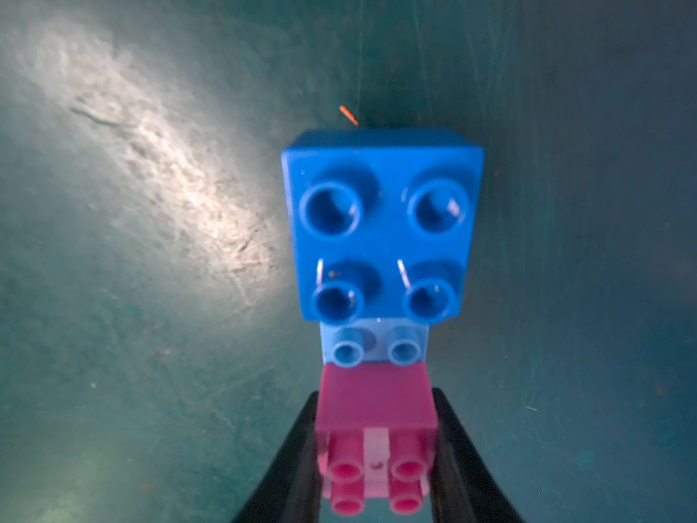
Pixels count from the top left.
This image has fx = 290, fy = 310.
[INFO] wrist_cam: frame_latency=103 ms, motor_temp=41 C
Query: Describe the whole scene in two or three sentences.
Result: Seen from above, a dark gripper at the bottom of the view holds a pink studded toy brick. Just beyond it are a light blue brick and a taller, deeper blue brick with four hollow studs. They are over a dark green, worn surface with a bright patch of reflected light on the left.
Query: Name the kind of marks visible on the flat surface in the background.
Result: Fine scratches and scuffs
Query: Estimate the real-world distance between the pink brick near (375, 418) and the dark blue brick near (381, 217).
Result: 5.0cm
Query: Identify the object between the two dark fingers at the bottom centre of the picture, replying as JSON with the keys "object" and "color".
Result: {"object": "toy brick", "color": "pink"}
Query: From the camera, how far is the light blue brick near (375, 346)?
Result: 8.6cm
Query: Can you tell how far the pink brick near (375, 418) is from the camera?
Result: 7.7cm
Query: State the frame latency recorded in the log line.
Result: The recorded frame latency is 103 ms.
